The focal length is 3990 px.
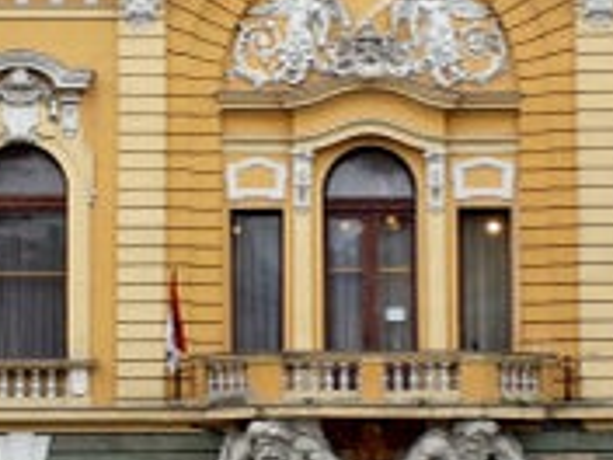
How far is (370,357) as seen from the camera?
48.3 meters

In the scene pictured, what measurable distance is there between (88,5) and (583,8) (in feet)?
20.2

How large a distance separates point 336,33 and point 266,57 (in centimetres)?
94

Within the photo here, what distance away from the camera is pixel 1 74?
49540 millimetres

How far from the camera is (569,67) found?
162 ft

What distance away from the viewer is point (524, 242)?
4999 cm

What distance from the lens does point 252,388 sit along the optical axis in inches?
1914

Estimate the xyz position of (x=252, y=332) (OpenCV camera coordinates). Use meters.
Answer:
(-0.68, 1.30, 50.33)

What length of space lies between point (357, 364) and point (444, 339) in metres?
1.70

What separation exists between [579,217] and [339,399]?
391 cm

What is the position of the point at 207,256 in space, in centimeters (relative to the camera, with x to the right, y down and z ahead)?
(-124, 33, 5005)

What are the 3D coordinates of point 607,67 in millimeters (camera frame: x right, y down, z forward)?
(3727, -2004, 49334)

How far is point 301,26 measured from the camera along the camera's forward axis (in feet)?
164

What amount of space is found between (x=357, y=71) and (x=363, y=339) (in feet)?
11.0

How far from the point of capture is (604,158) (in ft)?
162

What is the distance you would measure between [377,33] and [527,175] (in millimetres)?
2606

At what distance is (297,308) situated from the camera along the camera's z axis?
4976 centimetres

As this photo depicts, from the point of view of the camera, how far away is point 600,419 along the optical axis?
4910 cm
